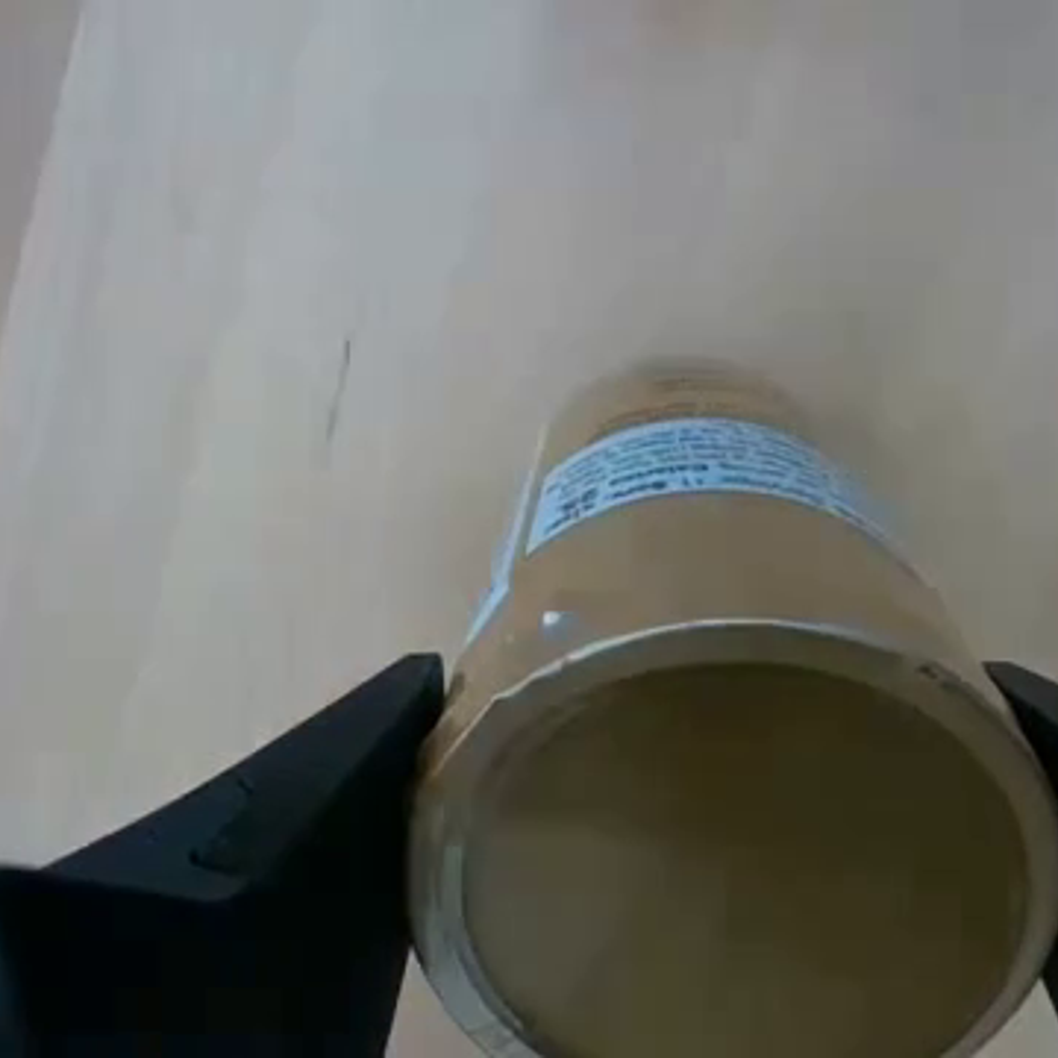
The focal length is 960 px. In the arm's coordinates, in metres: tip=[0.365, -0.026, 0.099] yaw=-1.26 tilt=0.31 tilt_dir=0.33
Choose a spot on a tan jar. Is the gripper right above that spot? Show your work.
Tan jar: pixel (730, 794)
Where the gripper would land: (681, 705)
Offset right in the image: about 0.003 m
Offset up in the image: about -0.004 m
Image right, in the arm's axes = (cos(yaw), sin(yaw)) = (cos(-1.26), sin(-1.26)) = (0.306, -0.952)
Image up, in the arm's axes = (-sin(yaw), cos(yaw)) = (0.952, 0.306)
Move = offset right * image right + offset up * image up = 0.003 * (0.306, -0.952) + (-0.004) * (0.952, 0.306) = (-0.003, -0.004) m
New position = tip + move = (0.365, -0.026) + (-0.003, -0.004) = (0.362, -0.030) m
Length of the move = sqrt((-0.003)^2 + (-0.004)^2) = 0.005 m
Lined up (within 0.02 m)? 0.005 < 0.02, so yes
